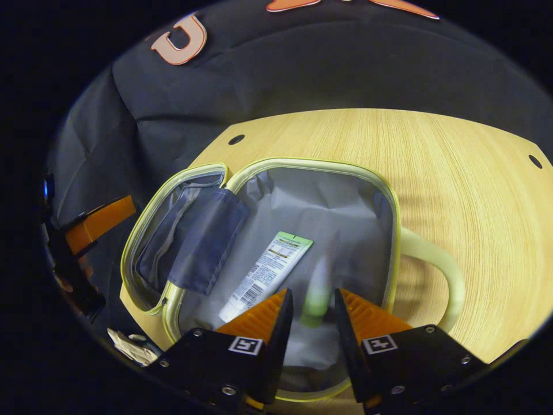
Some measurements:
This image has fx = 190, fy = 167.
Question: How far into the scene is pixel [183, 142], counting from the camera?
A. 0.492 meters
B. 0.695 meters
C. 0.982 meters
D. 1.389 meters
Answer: B

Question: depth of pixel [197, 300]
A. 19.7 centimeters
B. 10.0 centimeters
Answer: A

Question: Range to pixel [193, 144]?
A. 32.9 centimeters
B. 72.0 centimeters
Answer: B

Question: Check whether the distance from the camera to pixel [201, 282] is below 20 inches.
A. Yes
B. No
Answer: A

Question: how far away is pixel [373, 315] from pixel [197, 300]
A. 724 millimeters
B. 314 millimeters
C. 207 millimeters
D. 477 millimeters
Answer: C

